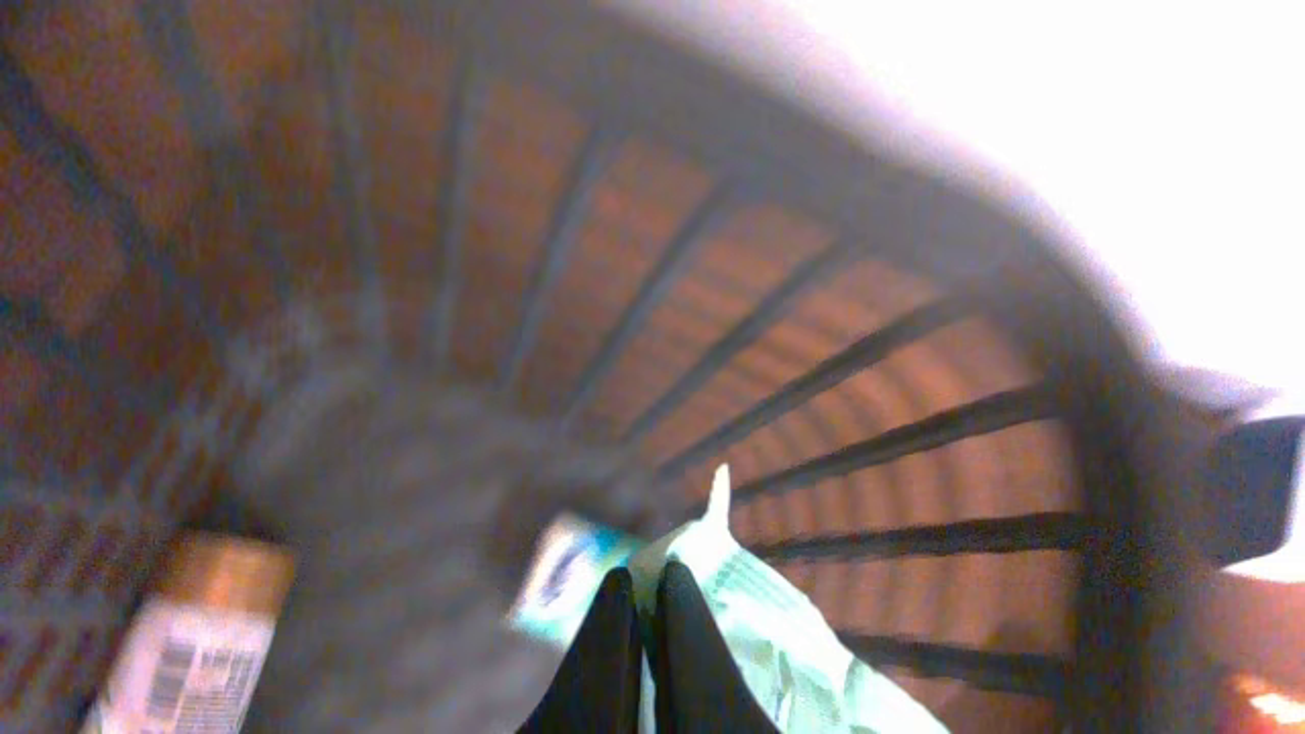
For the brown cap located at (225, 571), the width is 2.9 centimetres.
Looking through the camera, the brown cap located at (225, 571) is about 27.5 centimetres away.
